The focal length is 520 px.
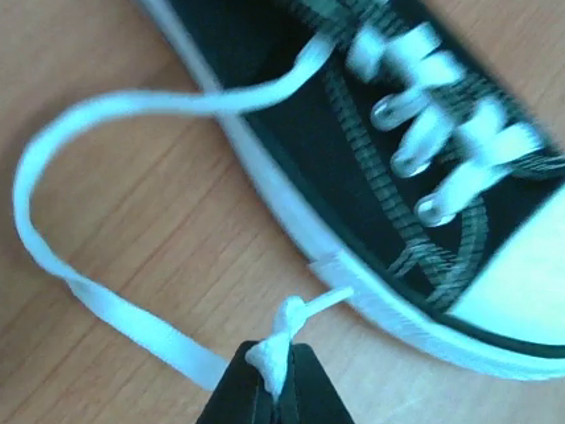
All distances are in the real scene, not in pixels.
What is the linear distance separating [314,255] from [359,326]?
0.106ft

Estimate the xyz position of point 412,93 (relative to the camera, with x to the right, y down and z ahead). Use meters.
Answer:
(0.037, -0.034, 0.147)

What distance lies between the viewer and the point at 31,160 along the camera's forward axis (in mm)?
145

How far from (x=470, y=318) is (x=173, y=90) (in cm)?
11.6

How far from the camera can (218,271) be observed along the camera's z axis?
0.16 m

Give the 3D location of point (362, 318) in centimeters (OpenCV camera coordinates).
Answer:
(2.7, 3.6, 17.7)

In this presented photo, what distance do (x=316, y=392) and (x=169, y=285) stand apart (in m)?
0.09

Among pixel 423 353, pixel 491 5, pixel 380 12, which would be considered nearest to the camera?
pixel 380 12

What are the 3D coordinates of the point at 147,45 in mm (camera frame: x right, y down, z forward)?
(-44, -54, 164)

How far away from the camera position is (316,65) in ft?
0.48

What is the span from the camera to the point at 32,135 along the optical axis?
0.15 m

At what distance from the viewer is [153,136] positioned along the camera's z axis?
161 millimetres

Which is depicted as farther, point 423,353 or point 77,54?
point 423,353

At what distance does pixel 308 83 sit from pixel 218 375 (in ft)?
0.30

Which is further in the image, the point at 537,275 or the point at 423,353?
the point at 423,353

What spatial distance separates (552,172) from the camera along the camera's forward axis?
0.531 ft

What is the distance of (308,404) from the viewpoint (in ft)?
0.23

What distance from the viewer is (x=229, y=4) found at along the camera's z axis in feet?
0.49

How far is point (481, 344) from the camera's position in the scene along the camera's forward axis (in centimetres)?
15.6

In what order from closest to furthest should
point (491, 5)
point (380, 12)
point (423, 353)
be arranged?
1. point (380, 12)
2. point (423, 353)
3. point (491, 5)

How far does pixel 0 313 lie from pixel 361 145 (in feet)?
0.37

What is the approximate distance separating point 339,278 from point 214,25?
3.36 inches
